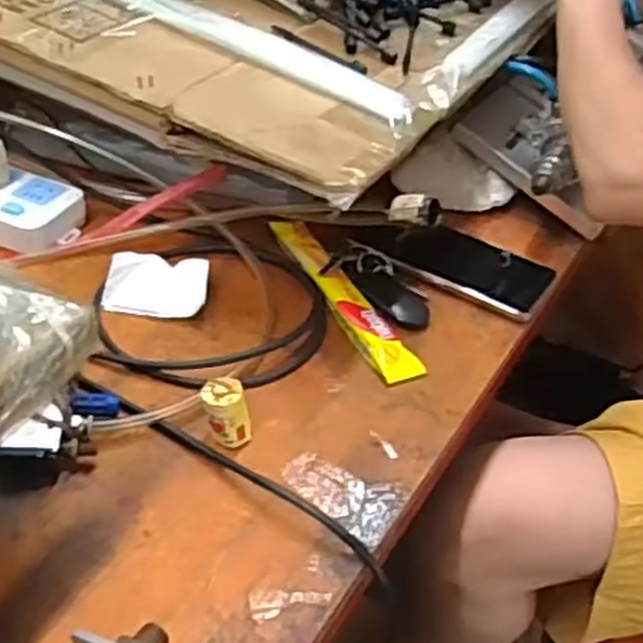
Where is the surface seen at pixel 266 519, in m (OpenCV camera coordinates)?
(-0.032, 0.115, 0.479)

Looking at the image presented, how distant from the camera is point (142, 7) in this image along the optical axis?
2.222ft

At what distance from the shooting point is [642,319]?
1027 millimetres

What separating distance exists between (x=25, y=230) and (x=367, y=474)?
330mm

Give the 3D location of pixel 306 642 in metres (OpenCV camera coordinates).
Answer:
(-0.008, 0.166, 0.423)

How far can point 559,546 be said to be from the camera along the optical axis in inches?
24.44

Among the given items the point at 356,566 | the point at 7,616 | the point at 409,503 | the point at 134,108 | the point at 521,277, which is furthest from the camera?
the point at 521,277

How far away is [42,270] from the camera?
0.637m

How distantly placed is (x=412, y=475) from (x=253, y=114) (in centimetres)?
27.4

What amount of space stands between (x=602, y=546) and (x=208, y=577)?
1.077ft

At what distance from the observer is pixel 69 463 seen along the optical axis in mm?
494

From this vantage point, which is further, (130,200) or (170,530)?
(130,200)

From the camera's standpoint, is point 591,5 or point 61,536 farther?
point 591,5

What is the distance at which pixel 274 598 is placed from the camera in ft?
1.437

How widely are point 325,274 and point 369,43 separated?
19.4 centimetres

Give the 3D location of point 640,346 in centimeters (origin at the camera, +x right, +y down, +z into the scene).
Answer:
(39.3, 3.2, 102.6)

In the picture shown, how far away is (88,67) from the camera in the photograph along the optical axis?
615 millimetres

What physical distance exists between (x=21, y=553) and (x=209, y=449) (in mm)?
124

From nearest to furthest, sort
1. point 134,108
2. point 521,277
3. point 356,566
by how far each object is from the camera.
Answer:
point 356,566
point 134,108
point 521,277

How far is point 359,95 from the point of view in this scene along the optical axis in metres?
0.618

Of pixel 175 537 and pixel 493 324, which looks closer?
pixel 175 537

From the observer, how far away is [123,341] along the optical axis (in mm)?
582

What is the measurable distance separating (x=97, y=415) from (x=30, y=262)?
7.42 inches
